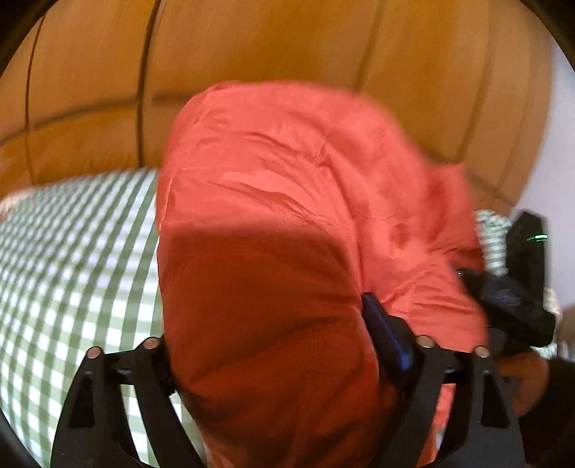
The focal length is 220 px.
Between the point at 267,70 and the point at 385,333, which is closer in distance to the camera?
the point at 385,333

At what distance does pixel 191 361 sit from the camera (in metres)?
0.066

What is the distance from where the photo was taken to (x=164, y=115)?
321mm

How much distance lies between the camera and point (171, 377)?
0.067m

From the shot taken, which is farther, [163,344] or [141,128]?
[141,128]

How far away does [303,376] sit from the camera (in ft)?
0.222

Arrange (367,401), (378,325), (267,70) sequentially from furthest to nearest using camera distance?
(267,70)
(378,325)
(367,401)

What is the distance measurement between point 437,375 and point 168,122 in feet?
1.561

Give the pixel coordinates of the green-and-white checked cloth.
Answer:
[72,259]

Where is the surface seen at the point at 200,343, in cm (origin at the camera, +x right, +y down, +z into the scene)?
(-3.1, 3.7, 6.9)

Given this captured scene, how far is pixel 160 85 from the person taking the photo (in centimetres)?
27.7

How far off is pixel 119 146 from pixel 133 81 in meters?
0.138

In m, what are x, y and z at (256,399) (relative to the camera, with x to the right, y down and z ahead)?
(-0.011, 0.054, 0.060)

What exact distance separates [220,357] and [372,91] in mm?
510

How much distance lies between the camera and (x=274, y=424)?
56 millimetres

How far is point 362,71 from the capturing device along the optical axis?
0.336 metres

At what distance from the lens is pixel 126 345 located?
17.4 centimetres

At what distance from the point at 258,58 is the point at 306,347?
0.425 meters
